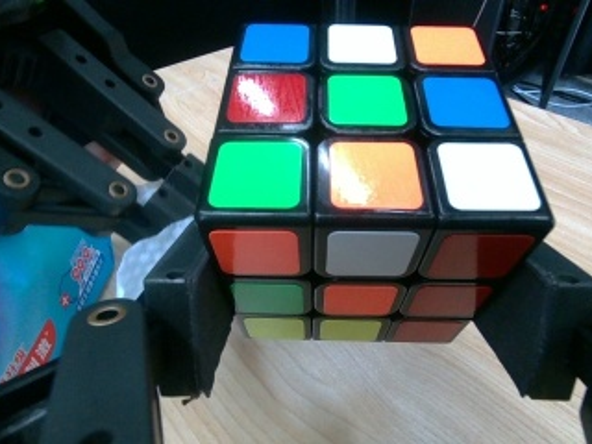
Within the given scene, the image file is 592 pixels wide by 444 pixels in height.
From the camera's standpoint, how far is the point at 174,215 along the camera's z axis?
0.12 m

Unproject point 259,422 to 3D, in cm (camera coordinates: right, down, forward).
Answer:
(-1.6, 8.9, 17.8)

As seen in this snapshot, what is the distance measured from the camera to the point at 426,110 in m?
0.07

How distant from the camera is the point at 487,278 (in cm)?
7.1

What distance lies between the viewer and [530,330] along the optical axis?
0.07m

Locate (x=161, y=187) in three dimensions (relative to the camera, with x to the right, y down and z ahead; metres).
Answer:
(-0.038, -0.010, 0.117)

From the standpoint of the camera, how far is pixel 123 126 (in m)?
0.13

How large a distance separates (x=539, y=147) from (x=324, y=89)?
0.33 m

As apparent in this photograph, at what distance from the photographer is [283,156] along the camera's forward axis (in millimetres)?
65

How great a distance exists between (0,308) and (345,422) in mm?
150

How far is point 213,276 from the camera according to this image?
0.233 feet

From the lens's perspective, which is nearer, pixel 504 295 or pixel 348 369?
pixel 504 295

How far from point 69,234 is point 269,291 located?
171 mm

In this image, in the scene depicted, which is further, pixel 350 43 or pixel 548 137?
pixel 548 137

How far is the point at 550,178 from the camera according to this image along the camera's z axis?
0.30 meters

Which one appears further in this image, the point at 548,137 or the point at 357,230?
the point at 548,137

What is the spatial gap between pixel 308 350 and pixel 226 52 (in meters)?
0.44
